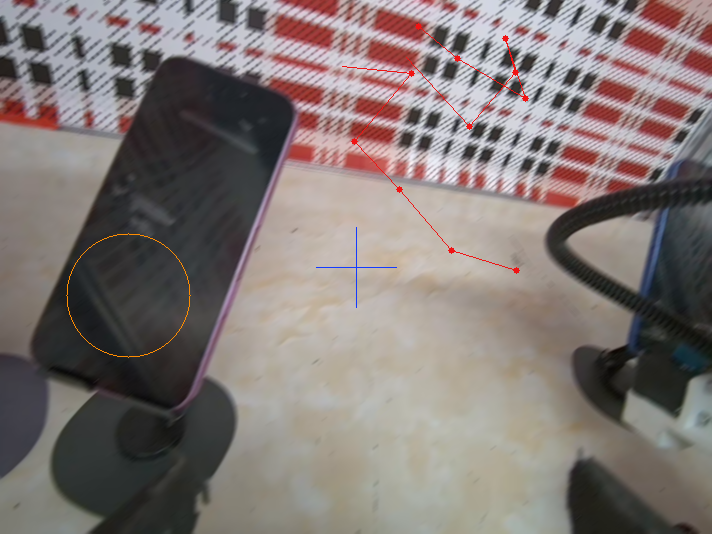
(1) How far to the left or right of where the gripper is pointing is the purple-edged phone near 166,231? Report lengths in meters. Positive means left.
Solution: 0.096
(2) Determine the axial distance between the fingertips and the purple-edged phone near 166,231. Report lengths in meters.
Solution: 0.104
